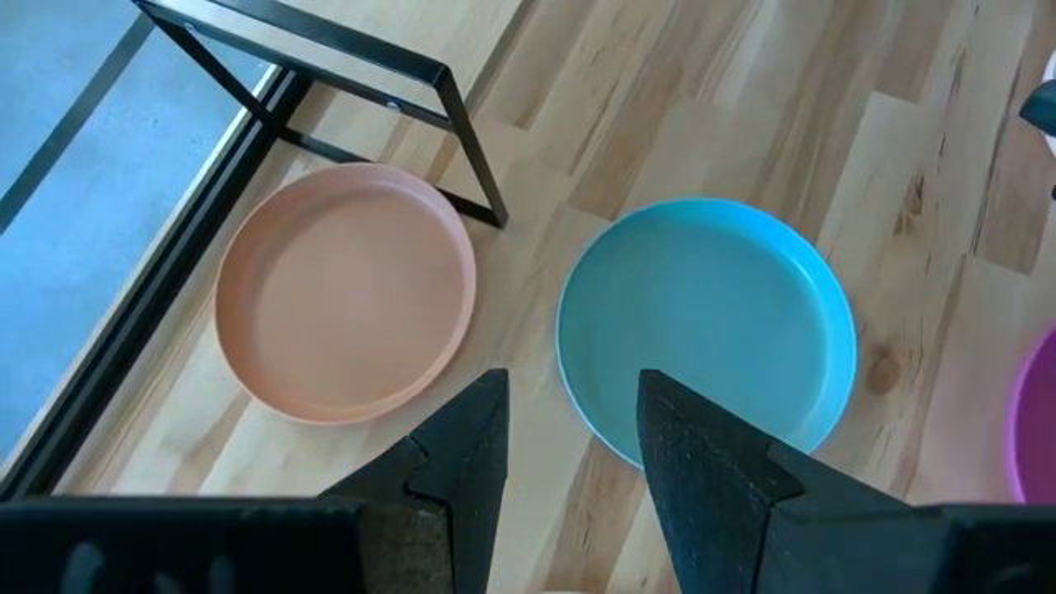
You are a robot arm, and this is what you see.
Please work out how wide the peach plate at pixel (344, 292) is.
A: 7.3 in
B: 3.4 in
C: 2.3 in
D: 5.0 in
A
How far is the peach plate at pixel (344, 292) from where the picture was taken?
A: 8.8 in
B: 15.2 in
B
